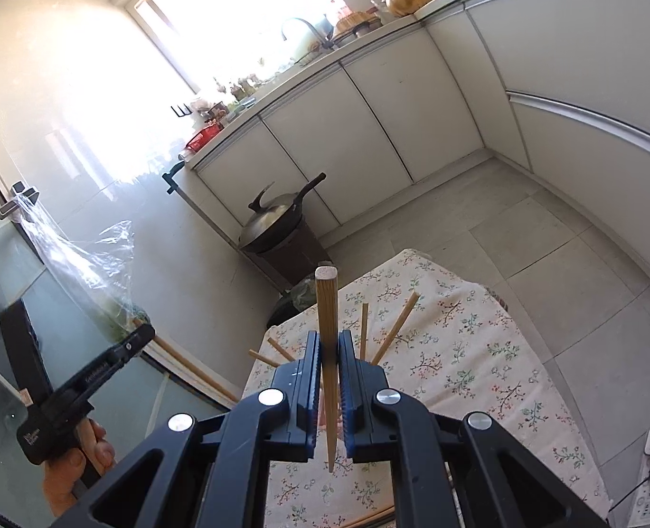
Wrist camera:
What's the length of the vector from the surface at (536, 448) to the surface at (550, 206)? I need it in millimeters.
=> Roughly 880 mm.
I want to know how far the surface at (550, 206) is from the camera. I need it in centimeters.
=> Roughly 78.8 cm.
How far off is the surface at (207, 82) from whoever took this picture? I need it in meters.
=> Roughly 1.497 m.
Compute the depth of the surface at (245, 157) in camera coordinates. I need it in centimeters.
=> Roughly 119.2 cm.
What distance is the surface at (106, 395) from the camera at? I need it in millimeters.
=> Roughly 400 mm.
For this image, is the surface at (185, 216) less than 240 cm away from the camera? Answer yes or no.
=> Yes.
